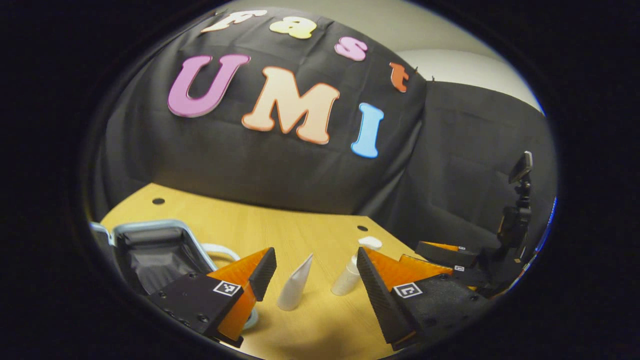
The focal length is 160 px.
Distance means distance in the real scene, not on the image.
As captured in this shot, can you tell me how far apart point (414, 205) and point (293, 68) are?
899mm

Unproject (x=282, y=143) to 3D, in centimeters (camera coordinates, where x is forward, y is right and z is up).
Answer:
(53.4, -13.0, 16.2)

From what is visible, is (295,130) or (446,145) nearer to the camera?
(295,130)

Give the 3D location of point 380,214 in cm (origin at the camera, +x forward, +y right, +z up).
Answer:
(85.5, 35.2, -20.1)

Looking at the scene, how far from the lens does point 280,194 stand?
0.611 meters

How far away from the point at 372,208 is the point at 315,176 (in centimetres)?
40.8

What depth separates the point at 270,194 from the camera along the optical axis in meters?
0.598

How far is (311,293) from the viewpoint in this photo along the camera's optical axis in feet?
0.847

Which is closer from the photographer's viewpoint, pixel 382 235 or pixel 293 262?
pixel 293 262

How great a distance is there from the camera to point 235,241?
0.356m

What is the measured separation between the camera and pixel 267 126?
0.490 metres

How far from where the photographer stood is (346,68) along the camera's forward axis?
20.57 inches

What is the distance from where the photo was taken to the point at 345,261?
1.330ft

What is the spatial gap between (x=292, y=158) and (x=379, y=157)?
0.411 meters

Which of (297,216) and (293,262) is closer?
(293,262)

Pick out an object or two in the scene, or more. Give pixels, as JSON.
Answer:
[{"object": "pale wall", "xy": [450, 55]}, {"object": "tube", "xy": [295, 284]}]

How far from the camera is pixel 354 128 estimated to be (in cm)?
62.3

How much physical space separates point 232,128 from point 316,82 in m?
0.367
